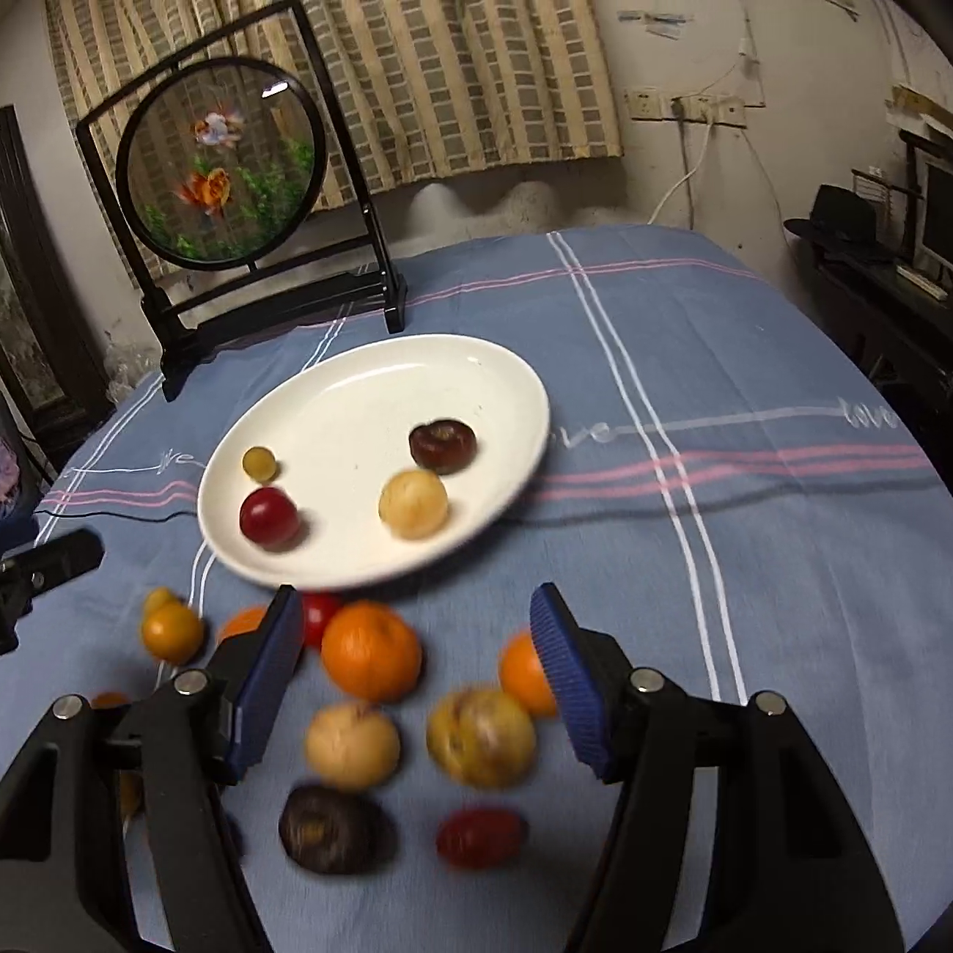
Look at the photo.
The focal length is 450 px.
If this photo were flipped horizontally, which side would the black stand @ (183, 345) be on, right or left? Format: JSON
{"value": "right"}

In a nearest-first ordering of the dark wrinkled fruit @ (444, 445) and the red tomato @ (481, 839) by distance from the camera, would placing the red tomato @ (481, 839) second be correct or wrong? Format: JSON
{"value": "wrong"}

If a laser dot intended for the dark red fruit @ (269, 520) fell on the red tomato @ (481, 839), would the dot be off to the right or left of where it should be? Format: JSON
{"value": "right"}

Suppose the red tomato @ (481, 839) were placed in the dark wrinkled fruit @ (444, 445)'s spot. Would it appear larger in the camera image than it does now? Format: JSON
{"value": "no"}

Swiping on a touchscreen showing this image from the dark red fruit @ (269, 520) straight over to the red tomato @ (481, 839), would the swipe go left or right? Format: JSON
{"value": "right"}

